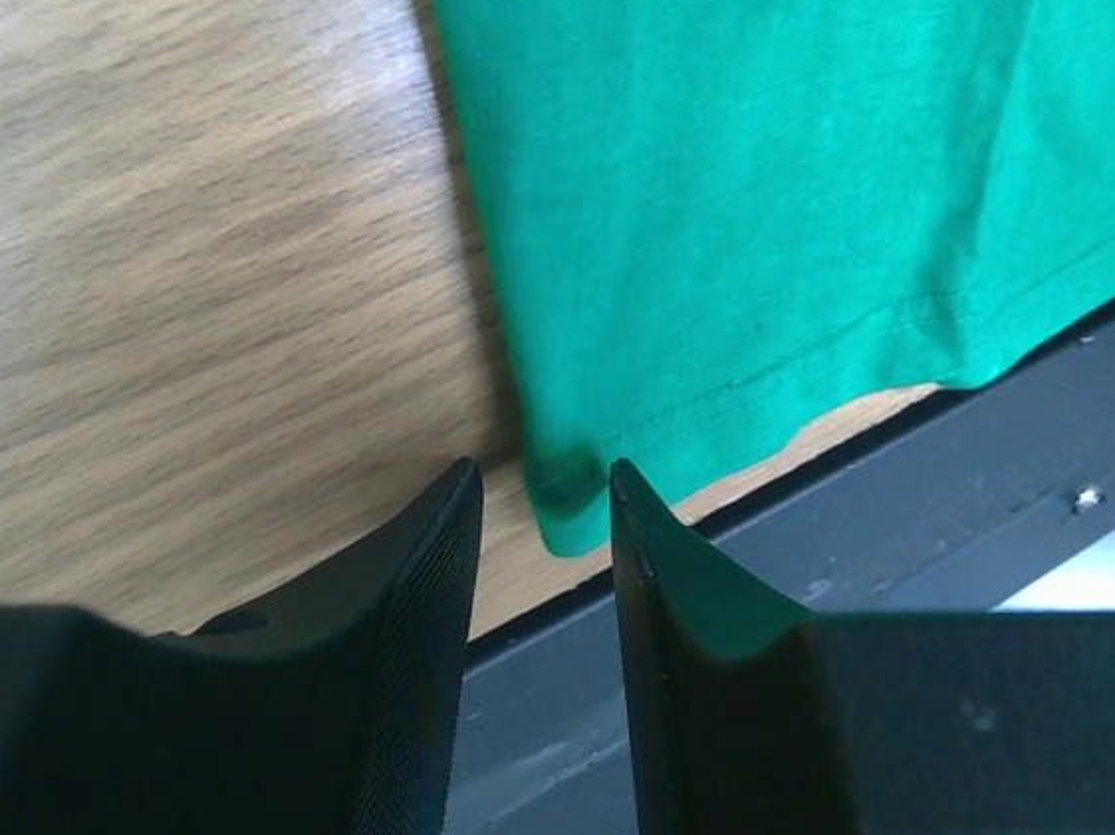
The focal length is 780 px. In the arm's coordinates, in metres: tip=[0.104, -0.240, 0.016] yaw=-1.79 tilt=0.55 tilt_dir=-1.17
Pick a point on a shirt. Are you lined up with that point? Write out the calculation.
Shirt: at (786, 149)
Where the gripper would land: (538, 473)
Gap right in the image ~ 0.051 m
Gap up in the image ~ 0.054 m
Image right, in the arm's axes = (cos(yaw), sin(yaw)) = (cos(-1.79), sin(-1.79)) = (-0.217, -0.976)
Image up, in the arm's axes = (-sin(yaw), cos(yaw)) = (0.976, -0.217)
Move = gap right * image right + gap up * image up = 0.051 * (-0.217, -0.976) + 0.054 * (0.976, -0.217) = (0.042, -0.061) m
Target = tip + move = (0.104, -0.240) + (0.042, -0.061) = (0.146, -0.301) m
Distance to move = sqrt(0.042**2 + (-0.061)**2) = 0.074 m
Lined up (within 0.02 m)? 0.074 >= 0.02, so no
